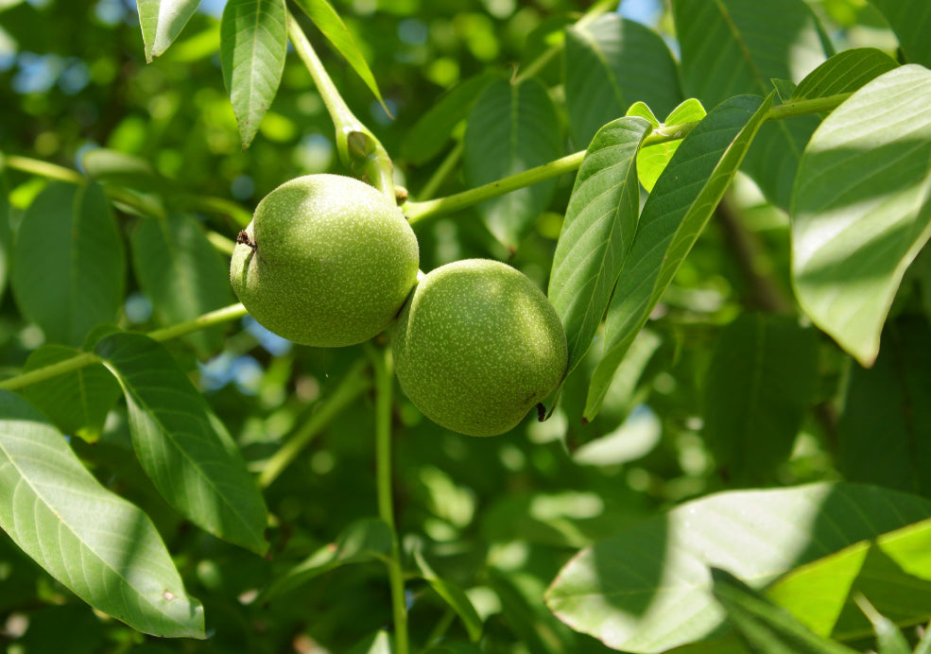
Prompt: Is the breadth of the green walnut at pixel 324,262 smaller than 3 inches? True or false?
Response: True.

Prompt: If you measured the pair of green walnuts at pixel 374,283 with a tape, what would you get along its longest side, in inches?
Response: 3 inches.

Prompt: What distance separates the green walnut at pixel 324,262 from the green leaf at pixel 673,226, in inches?
Response: 3 inches.

